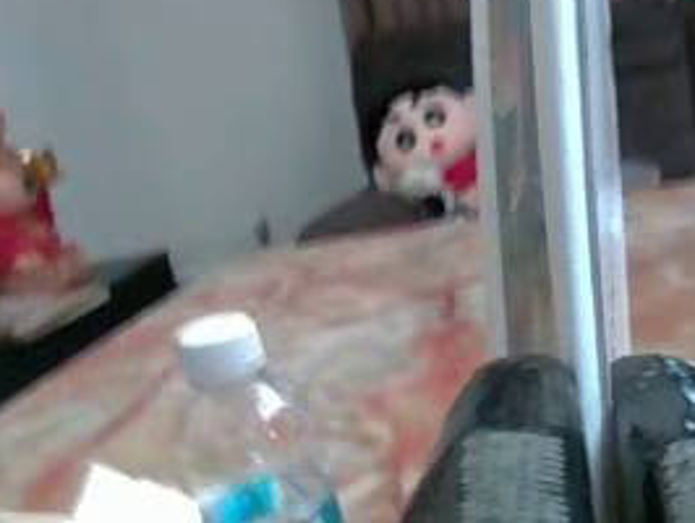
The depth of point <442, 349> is 704 millimeters.
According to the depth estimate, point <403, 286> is 880 millimeters from the camera.
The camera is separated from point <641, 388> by 82 millimeters.
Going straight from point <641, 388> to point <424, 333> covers 669 millimeters.
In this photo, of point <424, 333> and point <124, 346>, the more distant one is point <124, 346>.
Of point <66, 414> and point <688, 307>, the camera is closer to point <688, 307>.
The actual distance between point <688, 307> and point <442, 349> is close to 164 millimeters.
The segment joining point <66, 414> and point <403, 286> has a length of 277 millimeters.
